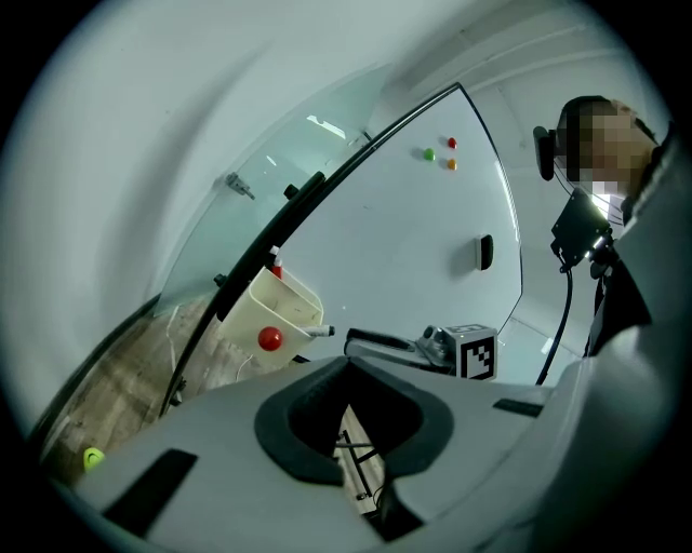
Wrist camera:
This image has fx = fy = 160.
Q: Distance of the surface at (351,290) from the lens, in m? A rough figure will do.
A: 0.34 meters
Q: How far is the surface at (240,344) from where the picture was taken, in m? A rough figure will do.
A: 0.19 meters
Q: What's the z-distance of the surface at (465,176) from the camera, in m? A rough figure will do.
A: 0.34 meters
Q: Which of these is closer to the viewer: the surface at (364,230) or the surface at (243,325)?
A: The surface at (243,325)
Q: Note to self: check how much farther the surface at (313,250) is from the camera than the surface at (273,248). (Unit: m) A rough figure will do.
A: 0.07 meters
